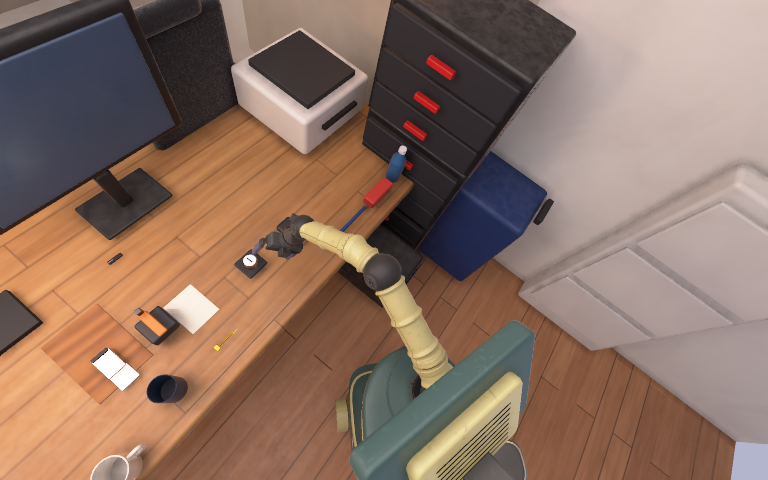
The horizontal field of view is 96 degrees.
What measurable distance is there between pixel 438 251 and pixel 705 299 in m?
1.263

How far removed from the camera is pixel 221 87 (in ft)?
4.740

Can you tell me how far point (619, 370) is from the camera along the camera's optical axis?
7.413 ft

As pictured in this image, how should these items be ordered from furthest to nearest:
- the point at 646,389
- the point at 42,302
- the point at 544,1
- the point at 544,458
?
the point at 646,389, the point at 544,458, the point at 544,1, the point at 42,302

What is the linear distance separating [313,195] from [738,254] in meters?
1.643

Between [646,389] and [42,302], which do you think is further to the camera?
[646,389]

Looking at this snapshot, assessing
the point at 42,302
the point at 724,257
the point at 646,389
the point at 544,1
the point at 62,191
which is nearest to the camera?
the point at 62,191

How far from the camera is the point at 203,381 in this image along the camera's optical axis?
3.616ft

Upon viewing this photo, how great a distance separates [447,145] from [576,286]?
1182mm

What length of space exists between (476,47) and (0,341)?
1658 mm

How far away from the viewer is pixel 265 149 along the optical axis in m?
1.514

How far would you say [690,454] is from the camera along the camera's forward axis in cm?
212.0

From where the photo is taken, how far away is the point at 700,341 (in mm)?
1841

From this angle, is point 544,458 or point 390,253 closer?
point 390,253

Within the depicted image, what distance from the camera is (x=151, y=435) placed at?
3.340 feet

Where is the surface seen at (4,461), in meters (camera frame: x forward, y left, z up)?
(0.931, 1.024, -0.598)

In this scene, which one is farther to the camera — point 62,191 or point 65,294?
point 65,294

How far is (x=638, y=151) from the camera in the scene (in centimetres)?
137.9

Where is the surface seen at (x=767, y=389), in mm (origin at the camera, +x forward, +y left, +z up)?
(1794, -1996, -778)

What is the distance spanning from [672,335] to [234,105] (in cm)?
242.5

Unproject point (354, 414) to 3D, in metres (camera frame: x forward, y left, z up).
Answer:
(1.580, 0.135, -0.800)

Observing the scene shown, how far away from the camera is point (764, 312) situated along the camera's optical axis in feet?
4.491

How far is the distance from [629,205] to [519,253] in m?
0.748
